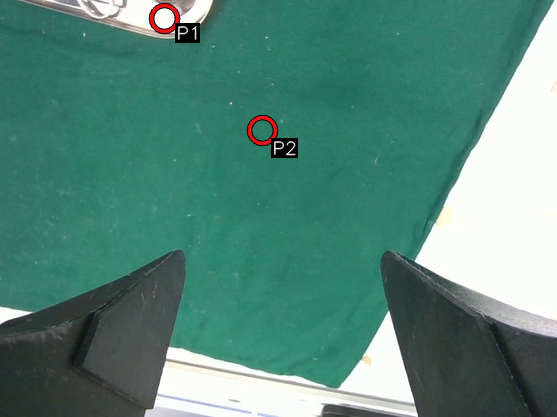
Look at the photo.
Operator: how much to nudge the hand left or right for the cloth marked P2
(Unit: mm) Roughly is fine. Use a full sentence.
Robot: The side offset from the fingertips to the cloth marked P2 works out to 15 mm to the left.
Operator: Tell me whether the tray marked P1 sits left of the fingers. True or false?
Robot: True.
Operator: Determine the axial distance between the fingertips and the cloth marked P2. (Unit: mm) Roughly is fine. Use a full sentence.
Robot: The remaining forward travel before the fingers are even with the cloth marked P2 is 116 mm.
